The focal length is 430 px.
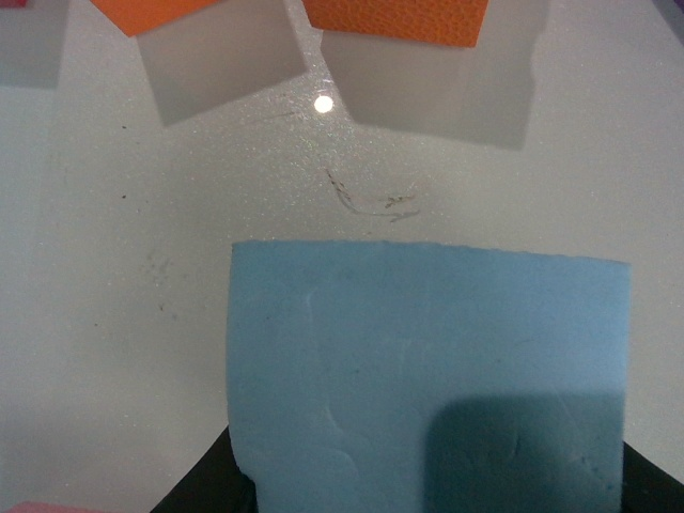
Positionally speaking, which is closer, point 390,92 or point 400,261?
point 400,261

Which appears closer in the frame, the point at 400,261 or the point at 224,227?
the point at 400,261

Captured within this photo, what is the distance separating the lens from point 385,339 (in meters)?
0.061

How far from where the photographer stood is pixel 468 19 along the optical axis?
0.135 metres

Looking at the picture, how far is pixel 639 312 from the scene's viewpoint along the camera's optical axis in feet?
0.456

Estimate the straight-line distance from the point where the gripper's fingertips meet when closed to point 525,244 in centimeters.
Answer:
7.6

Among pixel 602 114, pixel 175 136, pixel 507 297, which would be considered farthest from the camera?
pixel 175 136

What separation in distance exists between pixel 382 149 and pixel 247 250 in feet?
0.331

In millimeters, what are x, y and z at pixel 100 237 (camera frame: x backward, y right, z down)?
(-166, -95, -9)

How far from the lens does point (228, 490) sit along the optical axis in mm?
62

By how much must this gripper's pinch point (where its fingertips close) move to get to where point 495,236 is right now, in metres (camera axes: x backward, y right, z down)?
(-0.046, 0.045, -0.031)

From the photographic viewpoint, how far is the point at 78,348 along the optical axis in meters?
0.163

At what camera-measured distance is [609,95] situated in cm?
14.4

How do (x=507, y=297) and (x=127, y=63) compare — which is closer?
(x=507, y=297)

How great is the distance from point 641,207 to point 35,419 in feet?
0.760

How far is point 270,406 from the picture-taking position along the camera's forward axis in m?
0.063

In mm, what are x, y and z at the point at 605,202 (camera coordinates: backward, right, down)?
(-142, 89, -20)

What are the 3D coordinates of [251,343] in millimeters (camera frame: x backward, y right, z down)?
(-64, -14, 12)

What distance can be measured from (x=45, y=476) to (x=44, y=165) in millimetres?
121

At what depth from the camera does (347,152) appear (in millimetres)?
155

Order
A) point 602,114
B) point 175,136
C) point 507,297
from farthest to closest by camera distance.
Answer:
1. point 175,136
2. point 602,114
3. point 507,297

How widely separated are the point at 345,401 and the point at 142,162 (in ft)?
0.471

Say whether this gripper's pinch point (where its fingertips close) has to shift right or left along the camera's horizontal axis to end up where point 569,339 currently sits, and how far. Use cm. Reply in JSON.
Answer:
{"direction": "right", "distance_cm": 2.4}

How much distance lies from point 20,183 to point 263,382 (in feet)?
0.557

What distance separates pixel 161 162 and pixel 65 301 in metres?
0.066

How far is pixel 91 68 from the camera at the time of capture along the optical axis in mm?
172

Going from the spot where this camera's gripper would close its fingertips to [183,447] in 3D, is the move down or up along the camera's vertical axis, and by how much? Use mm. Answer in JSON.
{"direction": "down", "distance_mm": 45}
